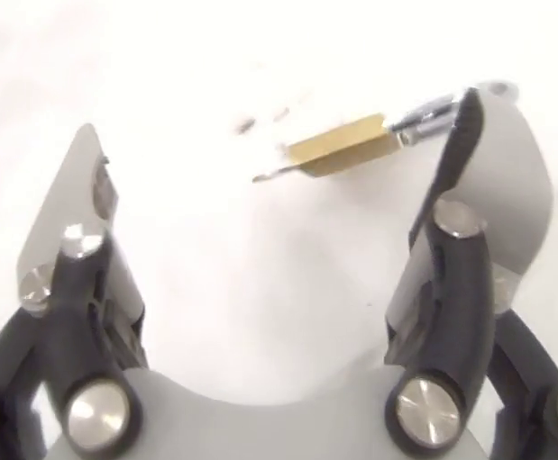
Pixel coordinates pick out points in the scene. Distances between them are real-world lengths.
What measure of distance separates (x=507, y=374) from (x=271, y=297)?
117 mm

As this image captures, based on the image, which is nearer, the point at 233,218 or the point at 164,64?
the point at 233,218

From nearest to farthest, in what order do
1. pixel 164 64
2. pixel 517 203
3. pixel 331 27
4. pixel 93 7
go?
1. pixel 517 203
2. pixel 331 27
3. pixel 164 64
4. pixel 93 7

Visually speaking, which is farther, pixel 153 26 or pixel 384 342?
pixel 153 26

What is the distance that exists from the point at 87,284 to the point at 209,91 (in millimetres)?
163

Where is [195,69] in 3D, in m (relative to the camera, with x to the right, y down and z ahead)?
(-0.047, -0.087, 0.229)

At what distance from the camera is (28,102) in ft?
0.916

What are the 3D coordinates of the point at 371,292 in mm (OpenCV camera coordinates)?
(36, 23, 176)

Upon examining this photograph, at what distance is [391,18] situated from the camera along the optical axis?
0.188m

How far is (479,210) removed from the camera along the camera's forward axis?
0.077 m

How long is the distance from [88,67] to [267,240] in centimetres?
17.3

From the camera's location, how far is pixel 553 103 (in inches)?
6.19

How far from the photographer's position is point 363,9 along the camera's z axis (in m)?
0.195

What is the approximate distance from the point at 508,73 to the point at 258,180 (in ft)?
0.381

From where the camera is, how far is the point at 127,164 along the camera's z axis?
0.773 feet

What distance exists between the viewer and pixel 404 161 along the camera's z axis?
0.175m

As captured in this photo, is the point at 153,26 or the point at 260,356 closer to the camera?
the point at 260,356

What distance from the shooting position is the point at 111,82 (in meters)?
0.252

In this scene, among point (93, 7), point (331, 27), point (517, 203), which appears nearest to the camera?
point (517, 203)

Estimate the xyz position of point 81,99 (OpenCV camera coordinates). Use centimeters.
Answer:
(-12.3, -7.9, 25.9)

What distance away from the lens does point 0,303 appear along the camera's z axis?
9.91 inches

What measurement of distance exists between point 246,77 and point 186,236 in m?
0.085

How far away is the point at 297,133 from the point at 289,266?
0.193ft
